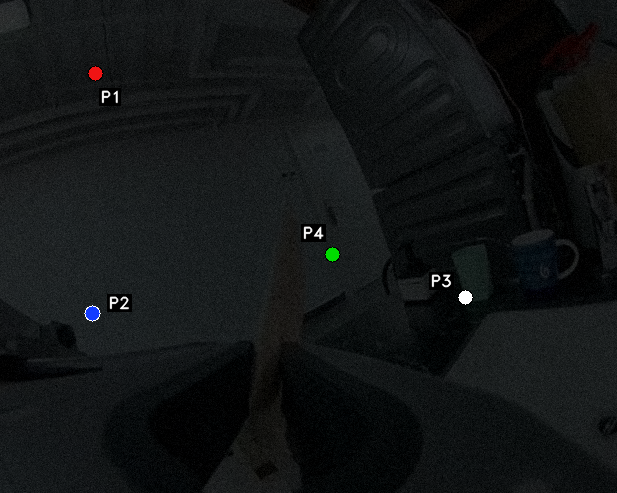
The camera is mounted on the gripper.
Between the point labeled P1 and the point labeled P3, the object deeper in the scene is the point labeled P1.
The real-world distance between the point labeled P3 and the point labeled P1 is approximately 8.4 ft.
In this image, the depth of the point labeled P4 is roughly 8.4 ft.
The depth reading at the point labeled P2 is 4.5 ft.
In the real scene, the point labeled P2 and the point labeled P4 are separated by 7.4 ft, point to point.
